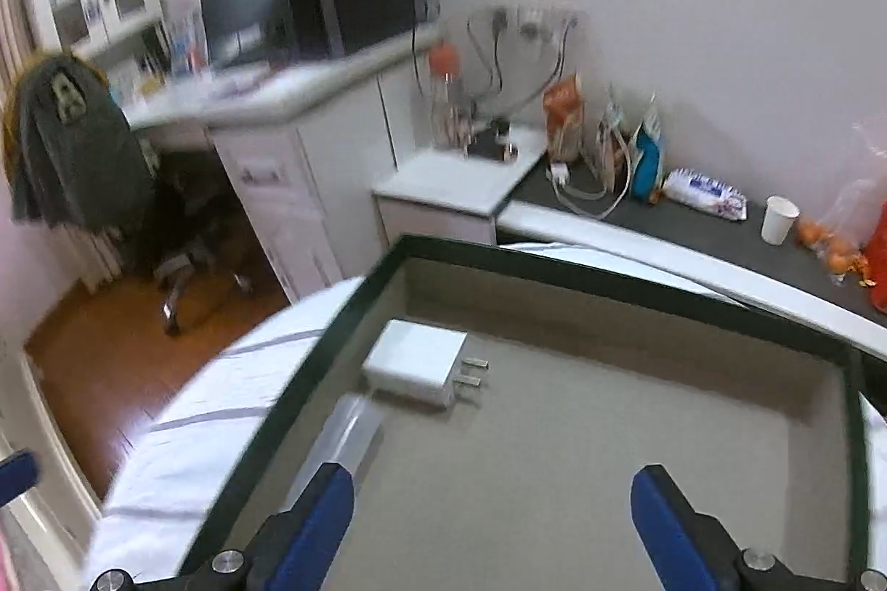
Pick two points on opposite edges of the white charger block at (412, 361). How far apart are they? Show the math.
Actual size ~ 4.2 cm
Opposite edges: (405, 396), (421, 324)
Size in the image = sqrt((421 - 405)**2 + (396 - 324)**2) = 74 px
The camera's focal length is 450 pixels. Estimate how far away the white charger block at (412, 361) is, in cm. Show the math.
Distance = focal length * actual size / size in the image = 450 * 4.2 / 74 = 25.5 cm
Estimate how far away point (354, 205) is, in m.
0.910
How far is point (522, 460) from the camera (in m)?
0.228
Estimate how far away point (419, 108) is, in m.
0.968
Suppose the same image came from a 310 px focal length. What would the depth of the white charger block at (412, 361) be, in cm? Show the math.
Distance = focal length * actual size / size in the image = 310 * 4.2 / 74 = 17.6 cm
